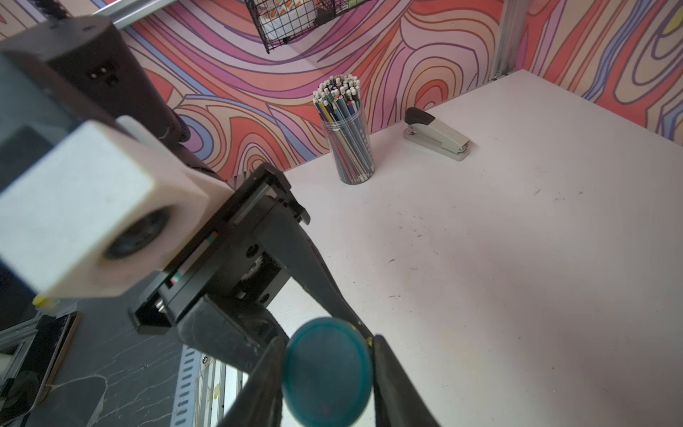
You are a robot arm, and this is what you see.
1. Which one is less deep in the scene, pixel 248,290 or pixel 519,395?
Pixel 248,290.
